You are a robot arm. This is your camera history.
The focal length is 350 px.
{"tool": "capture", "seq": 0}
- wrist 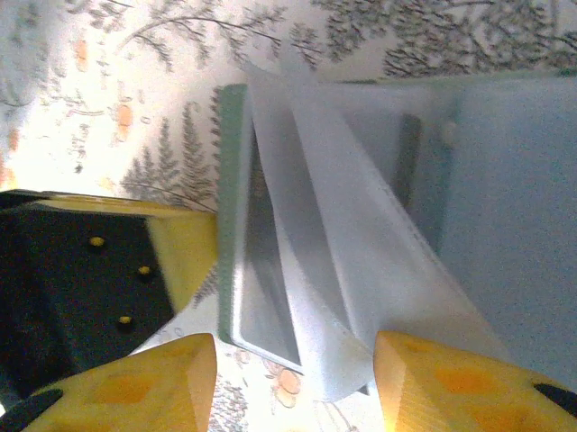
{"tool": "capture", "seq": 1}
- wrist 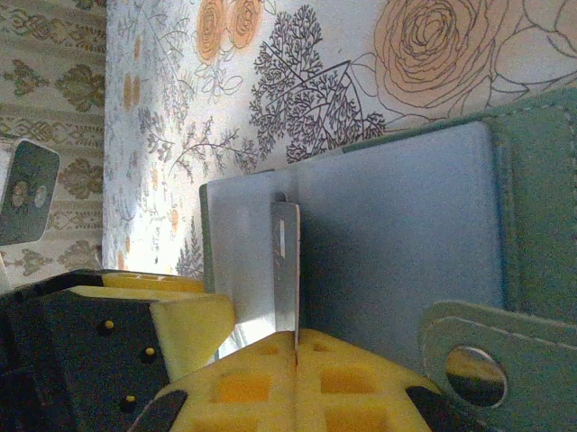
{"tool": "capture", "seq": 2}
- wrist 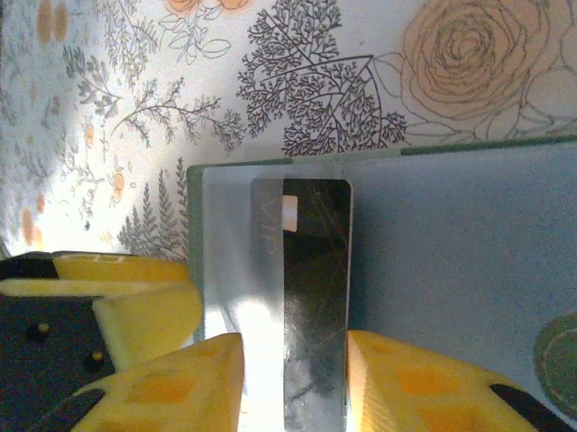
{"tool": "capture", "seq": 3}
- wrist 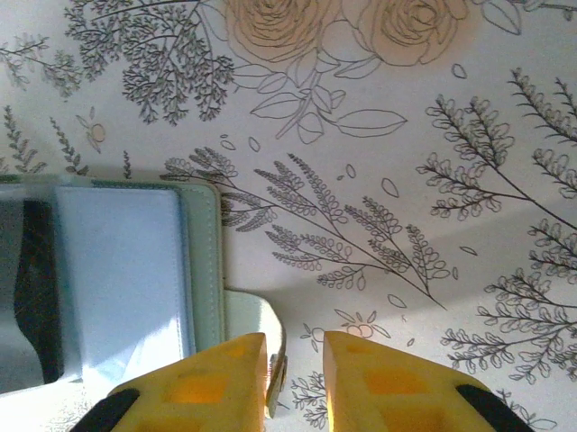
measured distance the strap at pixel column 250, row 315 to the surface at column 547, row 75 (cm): 12
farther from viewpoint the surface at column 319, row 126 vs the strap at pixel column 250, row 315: strap at pixel column 250, row 315
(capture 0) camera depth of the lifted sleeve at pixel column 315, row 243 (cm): 11
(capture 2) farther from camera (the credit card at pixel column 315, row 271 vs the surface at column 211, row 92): surface at column 211, row 92
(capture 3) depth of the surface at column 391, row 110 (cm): 10
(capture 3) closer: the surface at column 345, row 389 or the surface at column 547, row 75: surface at column 345, row 389
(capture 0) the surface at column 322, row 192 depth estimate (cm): 10
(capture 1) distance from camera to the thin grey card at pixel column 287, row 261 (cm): 11
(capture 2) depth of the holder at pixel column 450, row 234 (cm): 9
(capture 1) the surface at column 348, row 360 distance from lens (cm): 7
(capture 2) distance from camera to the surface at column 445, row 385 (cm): 7
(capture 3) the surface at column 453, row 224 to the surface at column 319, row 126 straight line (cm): 5
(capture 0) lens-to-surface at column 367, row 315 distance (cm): 9
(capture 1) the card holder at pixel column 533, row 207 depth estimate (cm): 7
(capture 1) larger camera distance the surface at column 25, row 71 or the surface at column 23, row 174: surface at column 25, row 71
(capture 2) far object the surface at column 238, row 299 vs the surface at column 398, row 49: surface at column 238, row 299
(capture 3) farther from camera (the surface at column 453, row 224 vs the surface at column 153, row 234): surface at column 153, row 234
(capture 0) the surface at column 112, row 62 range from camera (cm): 19
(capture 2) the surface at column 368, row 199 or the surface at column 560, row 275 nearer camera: surface at column 560, row 275
